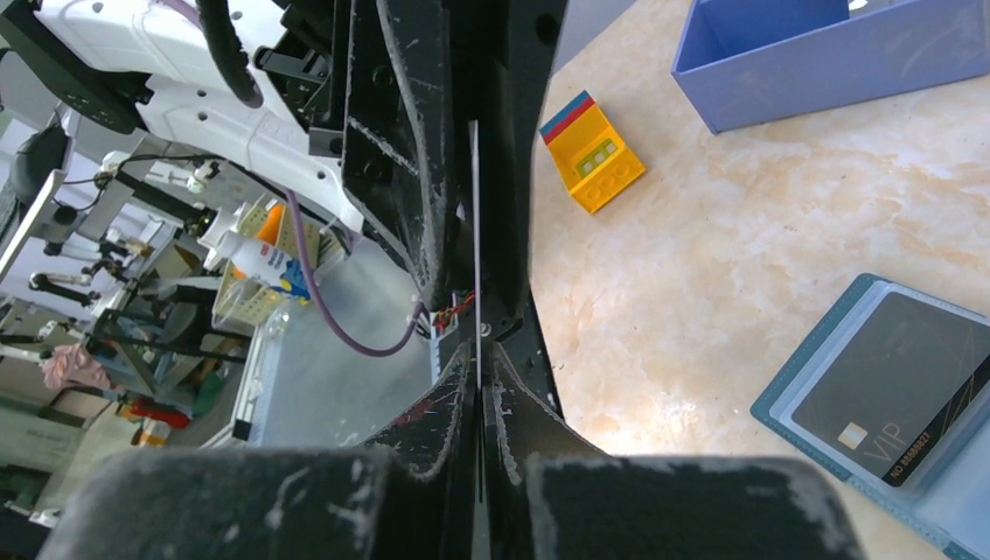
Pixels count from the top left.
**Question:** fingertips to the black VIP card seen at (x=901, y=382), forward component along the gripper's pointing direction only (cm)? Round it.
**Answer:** Around 4 centimeters

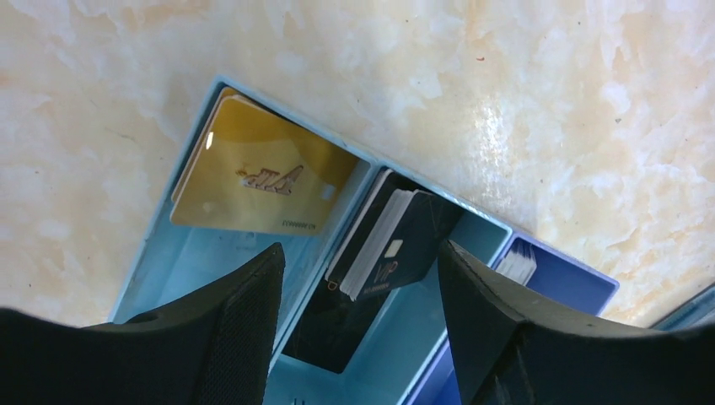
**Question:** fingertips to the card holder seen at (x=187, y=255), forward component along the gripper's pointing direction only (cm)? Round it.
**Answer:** Around 4 centimeters

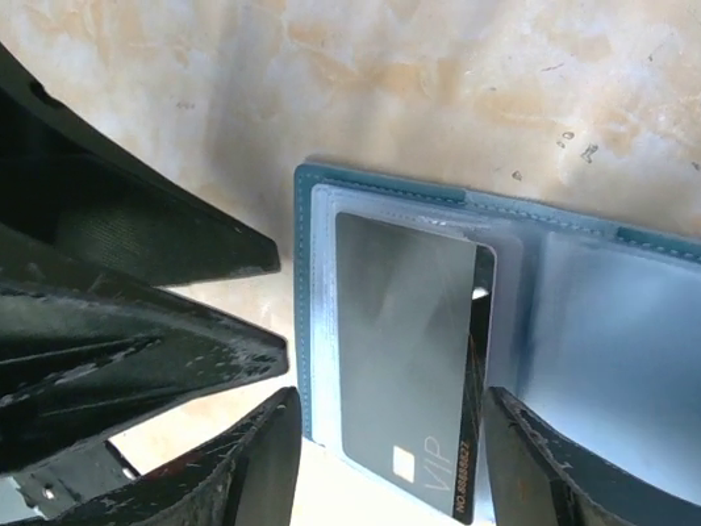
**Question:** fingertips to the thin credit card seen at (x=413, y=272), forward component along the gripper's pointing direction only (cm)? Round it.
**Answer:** Around 3 centimeters

